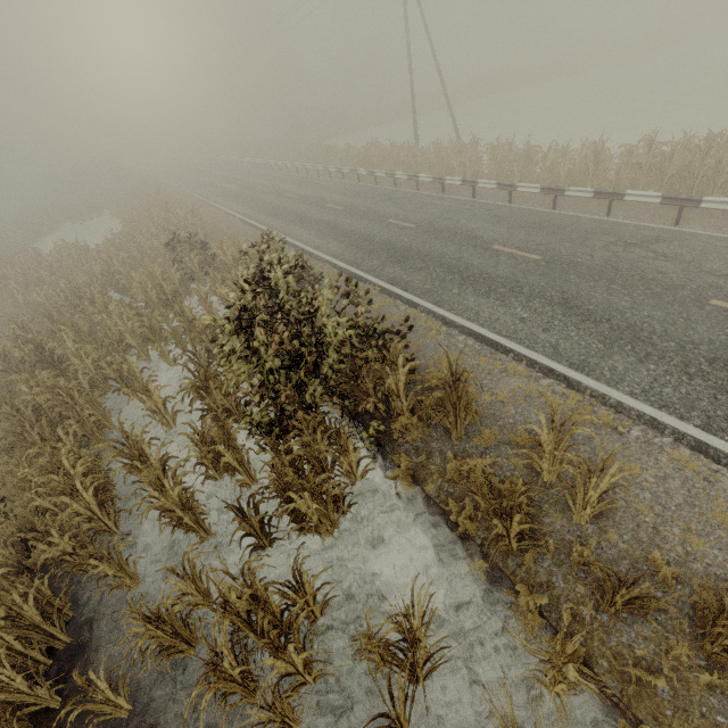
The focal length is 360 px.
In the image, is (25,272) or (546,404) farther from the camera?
(25,272)

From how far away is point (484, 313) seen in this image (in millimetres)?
9383

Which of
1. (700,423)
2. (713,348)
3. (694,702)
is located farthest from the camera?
(713,348)

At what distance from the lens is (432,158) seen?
1905cm

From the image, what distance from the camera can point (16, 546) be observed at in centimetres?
693

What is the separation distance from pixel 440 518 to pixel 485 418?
2.12 m

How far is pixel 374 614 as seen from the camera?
5242 mm

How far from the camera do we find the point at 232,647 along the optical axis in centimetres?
435

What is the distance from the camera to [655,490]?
17.6 ft

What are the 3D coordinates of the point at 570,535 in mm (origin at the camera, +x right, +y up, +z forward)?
(2920, -2421, 5148)

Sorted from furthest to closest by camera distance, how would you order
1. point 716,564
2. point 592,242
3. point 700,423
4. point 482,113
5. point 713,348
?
point 482,113, point 592,242, point 713,348, point 700,423, point 716,564

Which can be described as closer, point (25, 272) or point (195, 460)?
point (195, 460)

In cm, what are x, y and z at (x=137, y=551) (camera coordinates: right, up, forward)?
(-420, -346, 674)

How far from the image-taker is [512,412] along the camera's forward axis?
23.0ft

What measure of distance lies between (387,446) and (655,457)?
14.4 ft

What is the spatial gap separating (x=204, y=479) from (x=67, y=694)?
329 centimetres

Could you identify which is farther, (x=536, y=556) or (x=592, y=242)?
(x=592, y=242)

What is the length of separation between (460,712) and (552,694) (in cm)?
108
